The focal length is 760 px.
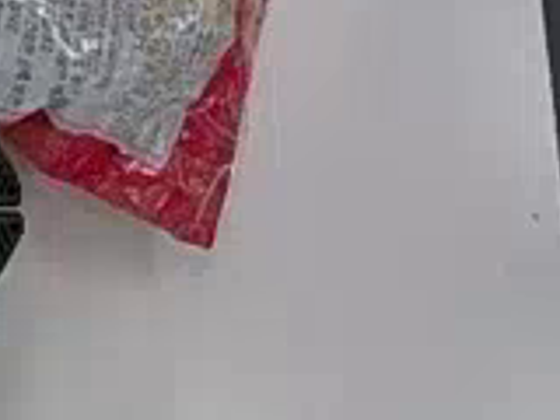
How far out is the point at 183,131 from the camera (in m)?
0.242

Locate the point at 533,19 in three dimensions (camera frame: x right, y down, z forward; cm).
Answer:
(15.3, -11.6, 46.3)

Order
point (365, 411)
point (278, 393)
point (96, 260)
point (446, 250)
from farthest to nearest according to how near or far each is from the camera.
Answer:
point (446, 250), point (365, 411), point (278, 393), point (96, 260)

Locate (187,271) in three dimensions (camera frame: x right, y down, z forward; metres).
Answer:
(-0.034, 0.022, 0.273)

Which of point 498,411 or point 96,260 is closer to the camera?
point 96,260

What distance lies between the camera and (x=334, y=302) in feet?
1.047

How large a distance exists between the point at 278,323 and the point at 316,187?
62 millimetres

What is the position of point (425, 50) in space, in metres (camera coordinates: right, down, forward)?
(0.073, -0.081, 0.388)

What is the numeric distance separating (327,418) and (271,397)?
0.099 ft

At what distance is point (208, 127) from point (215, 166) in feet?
0.043

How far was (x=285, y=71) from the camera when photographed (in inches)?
12.63

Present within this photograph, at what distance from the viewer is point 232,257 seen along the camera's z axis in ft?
0.946

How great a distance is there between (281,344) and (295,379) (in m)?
0.015

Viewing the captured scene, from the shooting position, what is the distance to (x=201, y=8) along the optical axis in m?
0.228

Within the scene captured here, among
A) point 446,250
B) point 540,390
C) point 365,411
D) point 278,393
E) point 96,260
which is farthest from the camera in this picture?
point 540,390

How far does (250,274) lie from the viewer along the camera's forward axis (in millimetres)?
292

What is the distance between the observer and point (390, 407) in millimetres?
332

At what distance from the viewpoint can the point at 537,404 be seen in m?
0.406

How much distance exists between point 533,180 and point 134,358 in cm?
27.3

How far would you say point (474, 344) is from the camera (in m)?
0.377

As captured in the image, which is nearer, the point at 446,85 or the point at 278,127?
the point at 278,127

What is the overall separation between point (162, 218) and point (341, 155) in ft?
0.390

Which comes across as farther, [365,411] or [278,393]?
[365,411]
